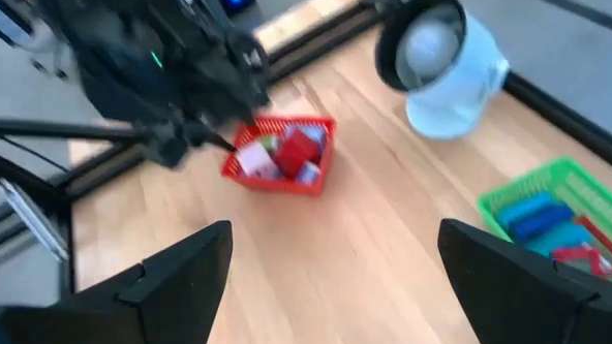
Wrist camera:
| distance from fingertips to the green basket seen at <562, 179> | 378 millimetres |
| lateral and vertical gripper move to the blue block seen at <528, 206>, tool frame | 231 millimetres right, 102 millimetres down |
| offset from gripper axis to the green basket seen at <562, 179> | 273 millimetres right, 76 millimetres down |
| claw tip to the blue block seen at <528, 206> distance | 345 millimetres |
